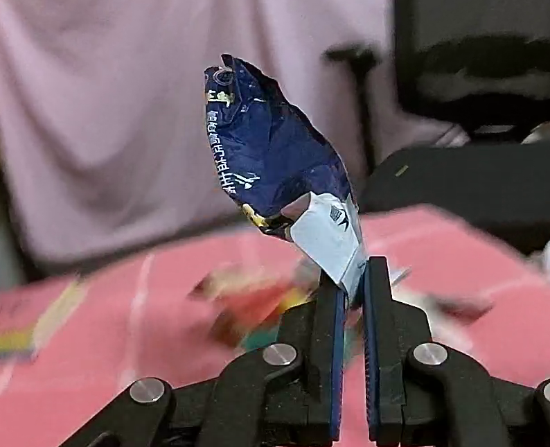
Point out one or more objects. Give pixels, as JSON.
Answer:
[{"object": "crumpled blue foil wrapper", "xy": [277, 165]}]

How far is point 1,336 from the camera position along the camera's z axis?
285mm

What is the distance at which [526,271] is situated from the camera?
292 millimetres

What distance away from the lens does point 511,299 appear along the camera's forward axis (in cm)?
26.0

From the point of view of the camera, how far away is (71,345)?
29.5 centimetres

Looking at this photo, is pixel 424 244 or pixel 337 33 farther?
pixel 337 33

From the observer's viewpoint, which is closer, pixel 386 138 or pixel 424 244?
pixel 424 244

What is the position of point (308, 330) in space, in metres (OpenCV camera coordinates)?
(0.007, 0.024, 0.094)

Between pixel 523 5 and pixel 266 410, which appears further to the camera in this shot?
pixel 523 5

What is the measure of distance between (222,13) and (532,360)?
102.6 centimetres

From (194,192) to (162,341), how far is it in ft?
2.793

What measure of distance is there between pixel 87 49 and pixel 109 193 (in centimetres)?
37.9

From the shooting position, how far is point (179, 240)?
115.7cm

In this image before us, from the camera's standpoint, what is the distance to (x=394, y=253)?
13.65 inches

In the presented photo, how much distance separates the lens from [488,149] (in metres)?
0.711

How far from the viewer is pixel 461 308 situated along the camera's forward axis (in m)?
0.258

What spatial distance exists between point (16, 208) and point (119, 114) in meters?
0.389

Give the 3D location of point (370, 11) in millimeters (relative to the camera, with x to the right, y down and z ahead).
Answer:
(244, -560, 1007)
